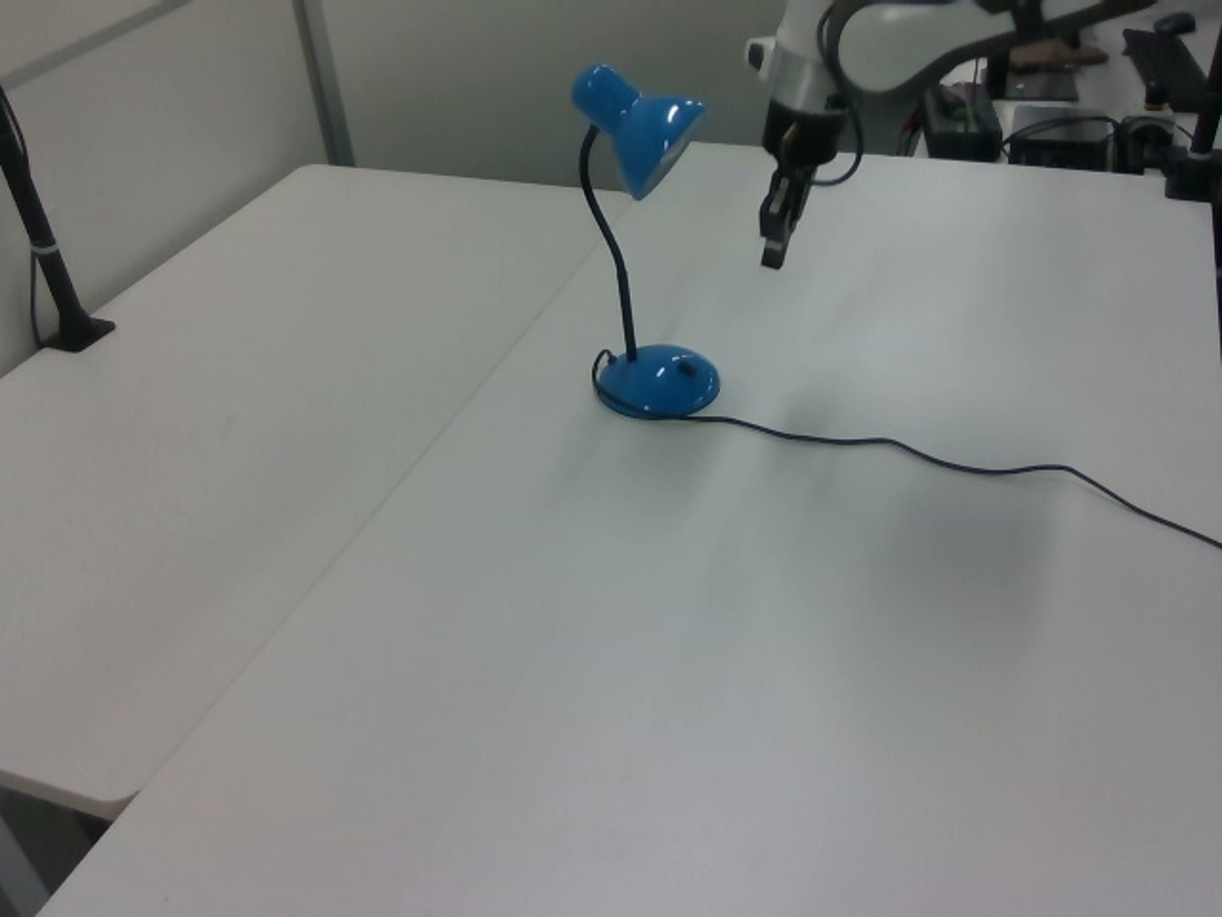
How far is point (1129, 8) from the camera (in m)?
0.837
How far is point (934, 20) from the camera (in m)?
0.886
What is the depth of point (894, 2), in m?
0.895
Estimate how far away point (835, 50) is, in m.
0.935
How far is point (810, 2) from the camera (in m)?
1.006
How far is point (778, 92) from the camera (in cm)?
106.9
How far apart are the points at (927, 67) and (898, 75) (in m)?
0.022
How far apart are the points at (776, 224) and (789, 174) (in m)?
0.049
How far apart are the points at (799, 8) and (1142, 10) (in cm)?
28.8
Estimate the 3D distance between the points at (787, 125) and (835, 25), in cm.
15.6
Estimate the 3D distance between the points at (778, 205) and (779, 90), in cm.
10.5
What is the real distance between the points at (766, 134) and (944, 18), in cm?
25.1
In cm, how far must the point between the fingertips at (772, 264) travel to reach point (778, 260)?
1.8
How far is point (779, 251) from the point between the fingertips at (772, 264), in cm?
2.8
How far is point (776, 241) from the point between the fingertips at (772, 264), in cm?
3.7
